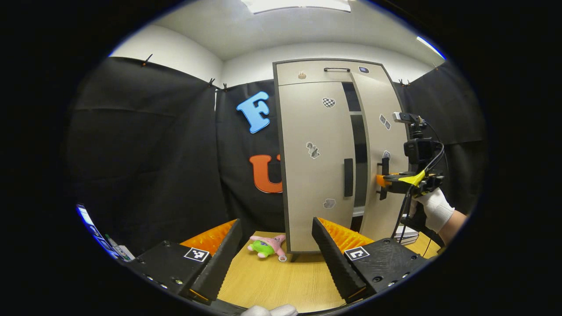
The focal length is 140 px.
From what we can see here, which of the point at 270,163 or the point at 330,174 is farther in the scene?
the point at 270,163

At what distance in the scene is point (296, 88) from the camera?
44.3 cm

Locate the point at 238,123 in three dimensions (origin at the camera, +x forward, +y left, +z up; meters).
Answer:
(0.918, 0.284, 0.295)

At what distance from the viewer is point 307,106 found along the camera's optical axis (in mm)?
440

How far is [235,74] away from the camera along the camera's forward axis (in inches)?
45.67

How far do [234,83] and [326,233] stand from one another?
142.9 centimetres

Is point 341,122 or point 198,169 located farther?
point 198,169

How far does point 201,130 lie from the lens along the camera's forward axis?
2.530 feet

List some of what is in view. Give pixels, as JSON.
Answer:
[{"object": "wooden table", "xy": [281, 285]}]

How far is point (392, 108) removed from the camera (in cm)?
32.5

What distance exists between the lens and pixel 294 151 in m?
0.454

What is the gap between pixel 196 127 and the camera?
0.730 m

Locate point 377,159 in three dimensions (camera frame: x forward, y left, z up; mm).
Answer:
(353, -297, 5)

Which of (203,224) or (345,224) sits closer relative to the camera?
(345,224)

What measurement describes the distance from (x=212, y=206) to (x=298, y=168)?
2.213 feet

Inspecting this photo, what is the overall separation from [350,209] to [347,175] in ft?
0.511

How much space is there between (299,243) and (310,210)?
201 millimetres

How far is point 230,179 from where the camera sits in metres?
0.921
